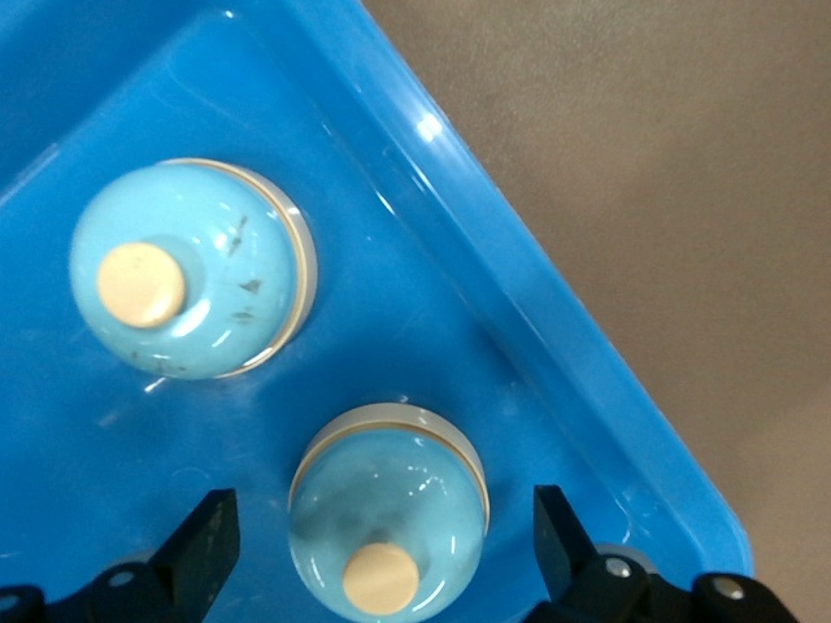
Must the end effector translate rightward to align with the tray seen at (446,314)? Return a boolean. true
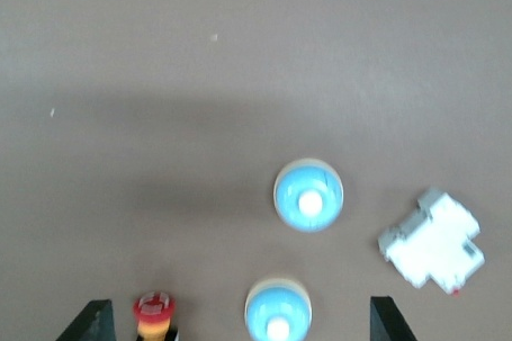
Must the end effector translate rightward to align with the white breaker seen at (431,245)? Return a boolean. true
